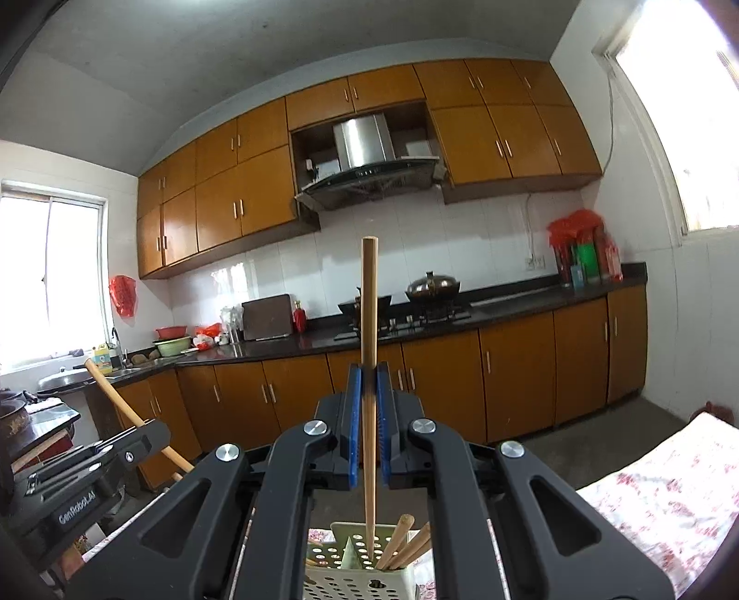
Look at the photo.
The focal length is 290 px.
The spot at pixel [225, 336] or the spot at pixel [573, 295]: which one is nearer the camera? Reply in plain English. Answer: The spot at pixel [573, 295] is closest.
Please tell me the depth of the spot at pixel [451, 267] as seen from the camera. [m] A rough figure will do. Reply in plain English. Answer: About 1.8 m.
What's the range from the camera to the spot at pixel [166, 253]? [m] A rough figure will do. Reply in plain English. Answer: 1.8 m from the camera.
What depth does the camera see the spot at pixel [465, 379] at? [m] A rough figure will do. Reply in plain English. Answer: Around 1.3 m.
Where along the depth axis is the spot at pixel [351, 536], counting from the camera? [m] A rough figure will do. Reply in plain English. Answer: Depth: 0.2 m.
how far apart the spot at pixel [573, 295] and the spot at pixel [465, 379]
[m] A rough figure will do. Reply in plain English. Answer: Estimated: 0.8 m.
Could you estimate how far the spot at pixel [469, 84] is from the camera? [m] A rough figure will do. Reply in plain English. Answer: Around 1.4 m.
